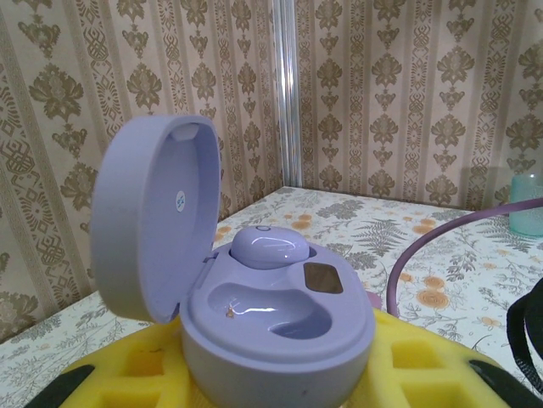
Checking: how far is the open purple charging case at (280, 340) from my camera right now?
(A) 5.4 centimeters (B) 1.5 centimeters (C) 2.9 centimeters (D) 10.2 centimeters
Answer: A
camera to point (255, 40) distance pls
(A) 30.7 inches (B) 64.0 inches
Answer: A
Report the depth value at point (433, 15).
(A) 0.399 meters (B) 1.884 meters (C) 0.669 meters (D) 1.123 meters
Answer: C
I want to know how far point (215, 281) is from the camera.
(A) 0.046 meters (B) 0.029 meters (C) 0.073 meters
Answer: C
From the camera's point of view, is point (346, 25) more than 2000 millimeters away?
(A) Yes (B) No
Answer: B
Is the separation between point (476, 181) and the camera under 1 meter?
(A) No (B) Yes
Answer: B
